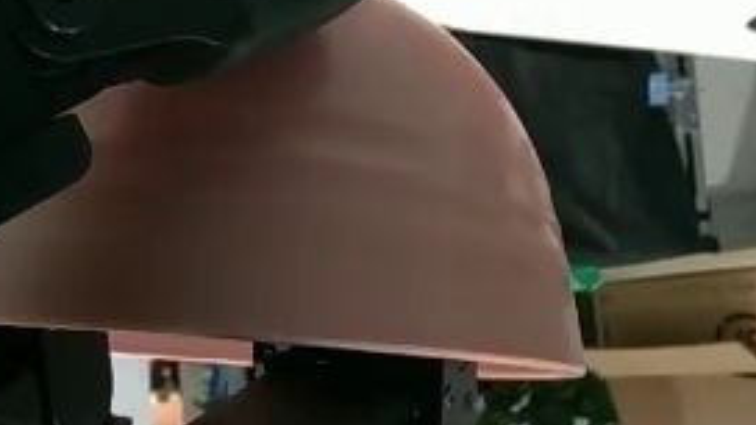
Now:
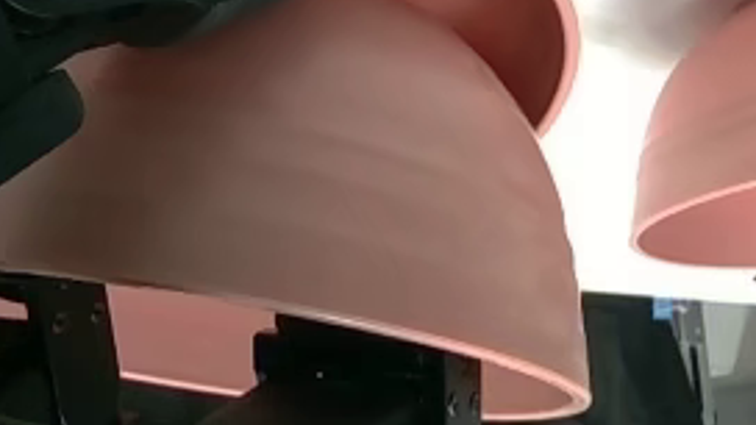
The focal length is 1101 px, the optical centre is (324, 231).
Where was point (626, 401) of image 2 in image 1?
[622, 181]
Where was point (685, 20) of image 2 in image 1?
out of view
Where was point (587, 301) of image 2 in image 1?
[583, 84]
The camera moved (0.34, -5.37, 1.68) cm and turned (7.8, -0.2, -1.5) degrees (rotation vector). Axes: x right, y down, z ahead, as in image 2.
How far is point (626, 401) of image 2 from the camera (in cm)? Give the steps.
Match in image 1: (622, 181)
Lens distortion: small
With the camera's turn undone = (622, 181) rotated by (-7.8, 0.2, 1.5) degrees = (626, 339)
Disparity in y = 339 − 401 = -62 px
Pixels from centre = 339 − 231 = 108 px
Depth = (focal length × move down − pixels from centre × move ahead) / disparity = (1101 × (-5.37) − 108 × 1.68) / (-62) = (-5912.37 − 181.44) / (-62) = -6093.81 / (-62) = 98.3 cm
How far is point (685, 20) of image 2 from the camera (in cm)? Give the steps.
Match in image 1: out of view, so can't triangulate
Depth by eye ≈ 30.2 cm
